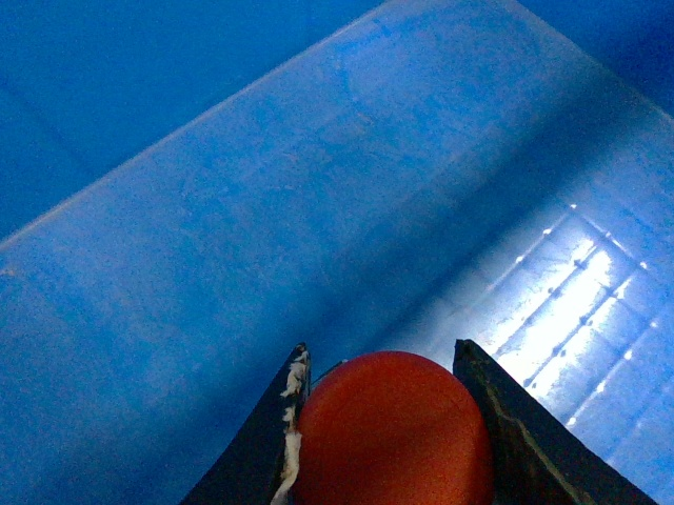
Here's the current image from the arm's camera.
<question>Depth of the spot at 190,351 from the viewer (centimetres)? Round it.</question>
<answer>around 19 cm</answer>
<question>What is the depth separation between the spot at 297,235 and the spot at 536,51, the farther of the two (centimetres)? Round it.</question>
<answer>around 5 cm</answer>
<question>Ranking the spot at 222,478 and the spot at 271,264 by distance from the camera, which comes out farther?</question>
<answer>the spot at 271,264</answer>
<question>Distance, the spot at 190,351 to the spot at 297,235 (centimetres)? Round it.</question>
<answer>around 7 cm</answer>
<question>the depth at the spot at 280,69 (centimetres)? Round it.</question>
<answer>around 24 cm</answer>
